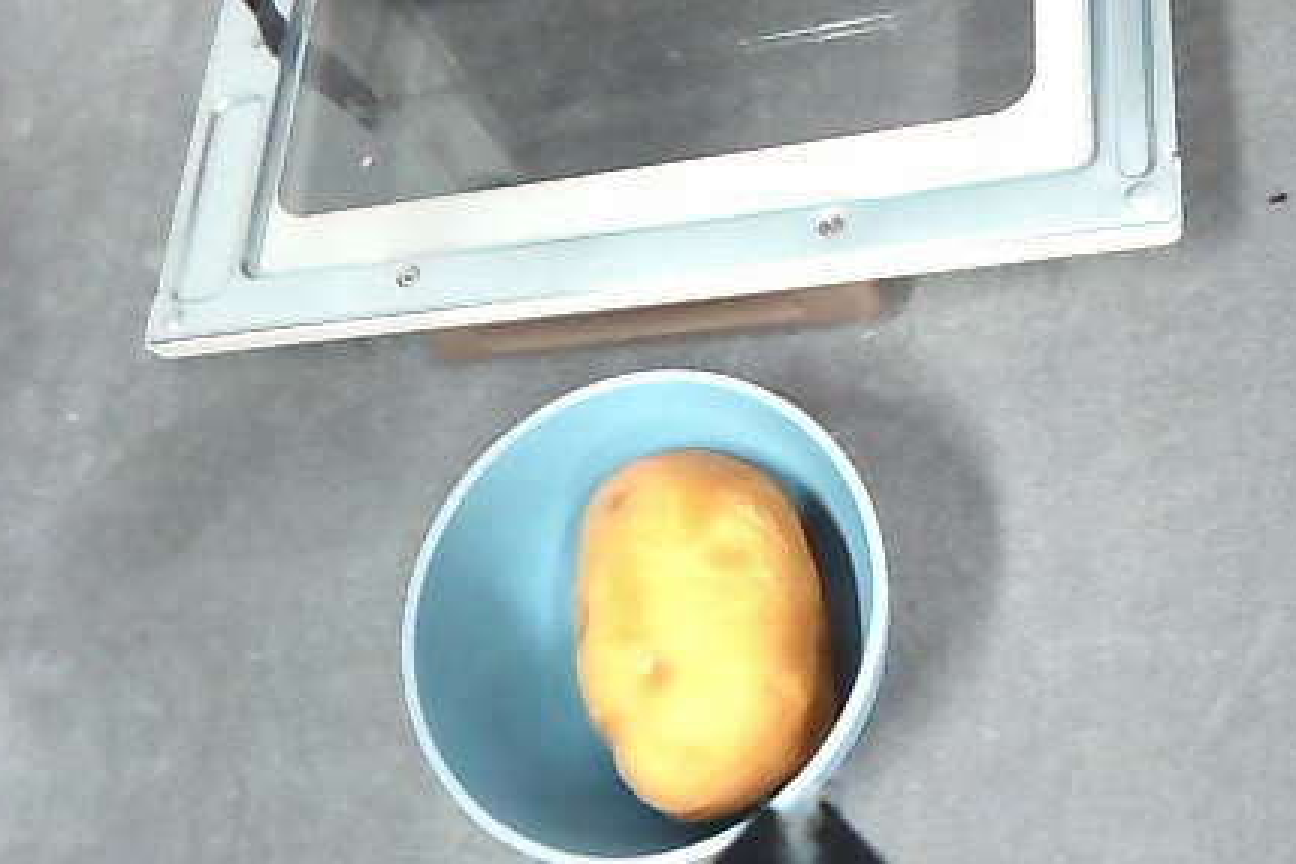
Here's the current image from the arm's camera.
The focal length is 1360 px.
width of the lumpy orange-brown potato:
5.8 cm
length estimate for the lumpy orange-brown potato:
8.8 cm
